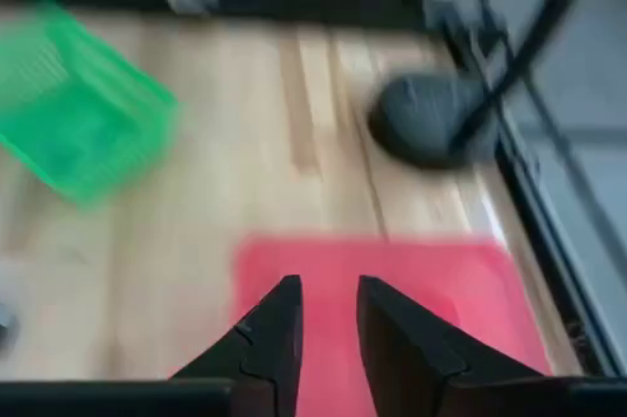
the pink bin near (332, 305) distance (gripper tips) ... 21.0cm
